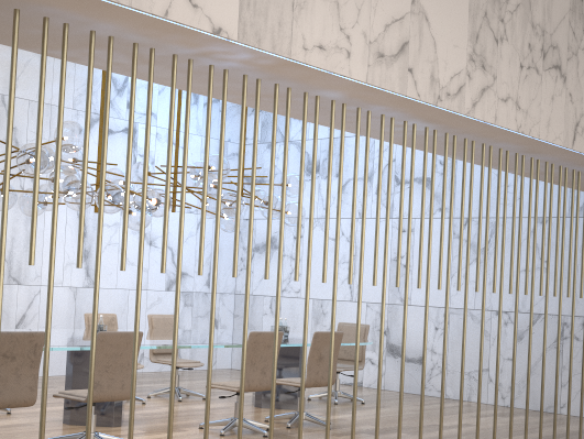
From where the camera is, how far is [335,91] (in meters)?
5.34

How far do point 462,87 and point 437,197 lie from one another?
824 cm

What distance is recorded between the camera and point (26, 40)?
14.5 feet

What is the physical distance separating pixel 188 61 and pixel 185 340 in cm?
558

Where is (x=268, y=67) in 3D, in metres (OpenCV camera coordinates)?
(-0.12, -0.74, 4.80)

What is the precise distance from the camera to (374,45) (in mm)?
5135

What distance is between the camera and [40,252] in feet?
43.0

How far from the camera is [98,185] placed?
30.9ft

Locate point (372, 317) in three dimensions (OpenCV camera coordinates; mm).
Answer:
(1174, 1447, 14498)

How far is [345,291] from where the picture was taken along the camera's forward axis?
48.7 ft

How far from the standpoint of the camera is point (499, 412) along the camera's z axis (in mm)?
12442

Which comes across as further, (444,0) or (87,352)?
(87,352)

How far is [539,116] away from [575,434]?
5.36 m

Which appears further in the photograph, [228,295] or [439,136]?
[228,295]

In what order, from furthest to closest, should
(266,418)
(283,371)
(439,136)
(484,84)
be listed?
(283,371) > (266,418) > (439,136) > (484,84)

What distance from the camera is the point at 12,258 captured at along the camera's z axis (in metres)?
12.8

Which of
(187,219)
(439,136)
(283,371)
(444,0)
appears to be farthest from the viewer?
(187,219)

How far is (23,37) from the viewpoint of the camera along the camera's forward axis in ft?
14.4

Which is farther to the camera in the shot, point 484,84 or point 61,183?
point 61,183

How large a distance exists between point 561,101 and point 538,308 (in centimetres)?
648

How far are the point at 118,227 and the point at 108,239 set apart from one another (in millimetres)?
261

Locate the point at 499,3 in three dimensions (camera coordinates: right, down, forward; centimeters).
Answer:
(127, -133, 620)

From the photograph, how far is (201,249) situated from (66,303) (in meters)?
9.41
